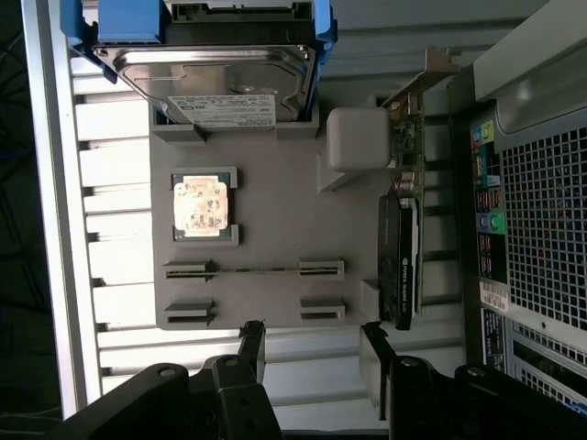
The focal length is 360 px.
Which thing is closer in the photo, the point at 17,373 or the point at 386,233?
the point at 386,233

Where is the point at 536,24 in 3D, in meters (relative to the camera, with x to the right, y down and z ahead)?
(0.133, -0.109, 0.195)

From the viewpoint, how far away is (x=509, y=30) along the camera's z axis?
1.030 feet

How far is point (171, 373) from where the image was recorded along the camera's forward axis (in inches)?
3.79

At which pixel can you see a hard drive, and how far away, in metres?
(220, 82), 0.191 metres

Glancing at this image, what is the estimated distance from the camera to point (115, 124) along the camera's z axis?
0.311m

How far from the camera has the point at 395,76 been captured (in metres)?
0.314

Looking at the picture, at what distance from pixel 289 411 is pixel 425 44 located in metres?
0.346

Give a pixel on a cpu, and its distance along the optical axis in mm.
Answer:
[201, 203], 292 mm

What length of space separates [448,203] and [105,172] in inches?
11.87

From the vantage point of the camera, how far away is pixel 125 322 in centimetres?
31.8

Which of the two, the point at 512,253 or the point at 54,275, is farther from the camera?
the point at 54,275

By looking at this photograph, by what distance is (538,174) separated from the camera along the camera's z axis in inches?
8.78

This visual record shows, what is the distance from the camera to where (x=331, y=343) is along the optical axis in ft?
1.049

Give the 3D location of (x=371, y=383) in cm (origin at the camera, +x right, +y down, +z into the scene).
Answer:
(2.6, 5.3, 11.9)

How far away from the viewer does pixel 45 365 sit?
3.677 feet

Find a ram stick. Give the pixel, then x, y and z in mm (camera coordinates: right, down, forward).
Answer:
[257,269], at (-30, 39, 306)

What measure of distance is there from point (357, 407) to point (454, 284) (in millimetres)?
140

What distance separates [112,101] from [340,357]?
30.1 centimetres

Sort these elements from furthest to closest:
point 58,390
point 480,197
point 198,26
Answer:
1. point 58,390
2. point 480,197
3. point 198,26
